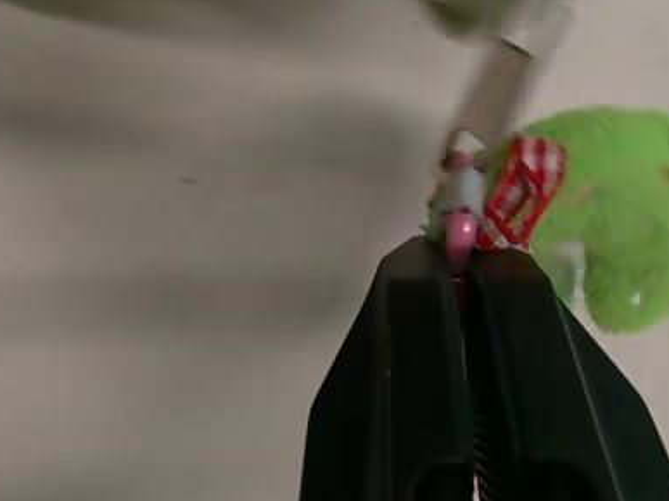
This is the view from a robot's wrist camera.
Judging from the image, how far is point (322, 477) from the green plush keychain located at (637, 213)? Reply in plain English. The distance of point (322, 477) from the green plush keychain located at (637, 213) is about 7.7 centimetres.
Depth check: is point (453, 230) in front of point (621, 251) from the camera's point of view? Yes
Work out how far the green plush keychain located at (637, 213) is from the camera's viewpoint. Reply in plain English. The green plush keychain located at (637, 213) is at a depth of 11.3 centimetres.
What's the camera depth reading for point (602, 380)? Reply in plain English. Point (602, 380) lies at roughly 6.8 centimetres from the camera.
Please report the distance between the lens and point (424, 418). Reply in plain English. As far as I can tell, point (424, 418) is 6.3 centimetres from the camera.
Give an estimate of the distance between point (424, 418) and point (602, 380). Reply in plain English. A string stretched from point (424, 418) to point (602, 380) would measure 1.9 centimetres.
